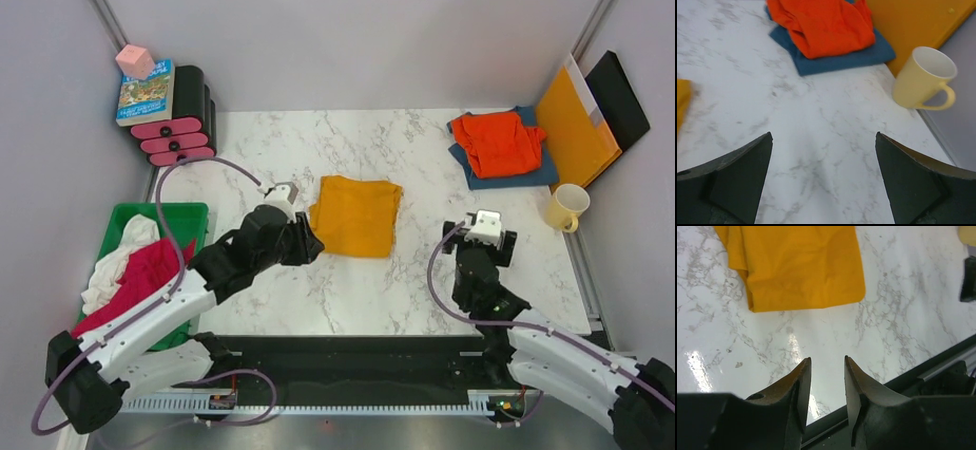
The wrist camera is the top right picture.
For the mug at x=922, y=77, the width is 9.2 cm.
